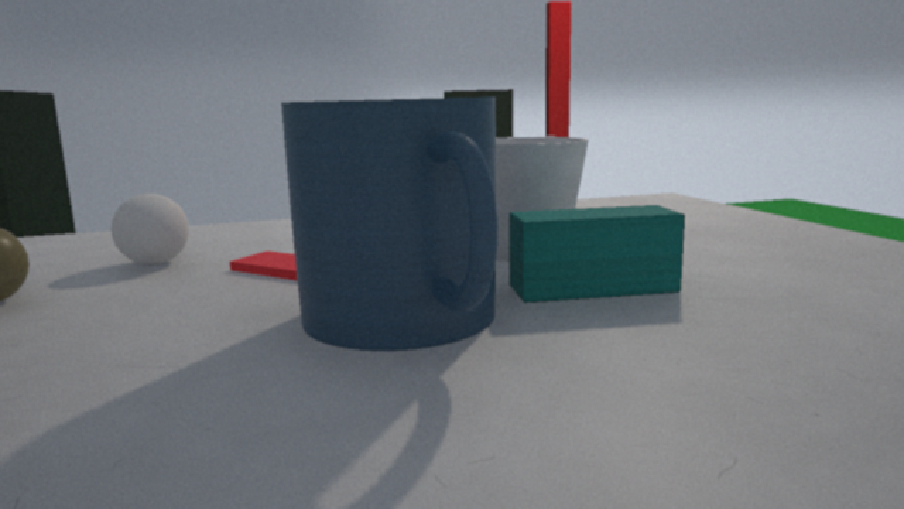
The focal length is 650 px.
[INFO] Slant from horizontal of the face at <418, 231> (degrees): 89°
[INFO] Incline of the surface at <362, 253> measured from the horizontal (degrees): 89°
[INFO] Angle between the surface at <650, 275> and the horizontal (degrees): 90°
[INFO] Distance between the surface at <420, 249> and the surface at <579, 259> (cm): 10 cm
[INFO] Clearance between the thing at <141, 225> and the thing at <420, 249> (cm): 14 cm
